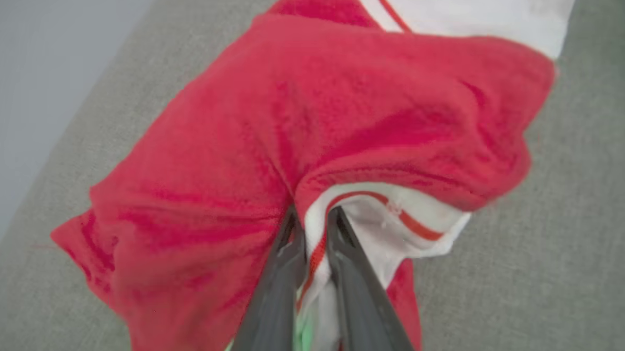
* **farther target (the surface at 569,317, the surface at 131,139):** surface at 131,139
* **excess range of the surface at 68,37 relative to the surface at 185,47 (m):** 0.055
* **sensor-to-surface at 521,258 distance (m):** 0.108
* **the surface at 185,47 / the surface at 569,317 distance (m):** 0.277
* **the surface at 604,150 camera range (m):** 0.116
